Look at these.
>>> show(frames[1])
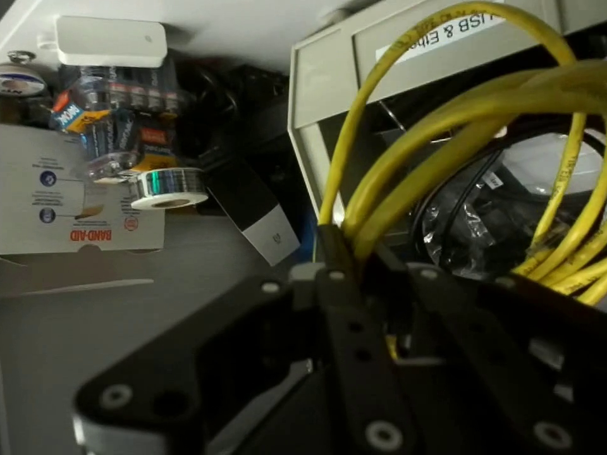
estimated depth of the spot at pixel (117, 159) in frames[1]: 32.6 cm.
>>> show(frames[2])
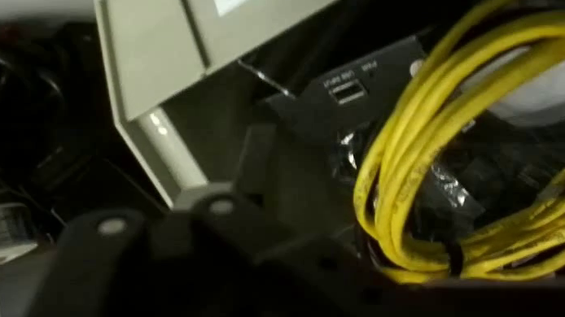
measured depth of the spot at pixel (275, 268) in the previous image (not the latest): 57.8 cm.
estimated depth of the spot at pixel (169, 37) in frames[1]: 33.8 cm.
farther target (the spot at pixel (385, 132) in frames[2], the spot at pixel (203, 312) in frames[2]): The spot at pixel (385, 132) in frames[2].
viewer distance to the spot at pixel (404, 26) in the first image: 26.3 cm.
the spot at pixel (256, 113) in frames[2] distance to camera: 27.6 cm.
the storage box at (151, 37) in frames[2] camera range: 23.6 cm.
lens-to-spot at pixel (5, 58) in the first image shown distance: 32.2 cm.
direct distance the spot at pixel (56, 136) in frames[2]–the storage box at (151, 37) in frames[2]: 17.5 cm.
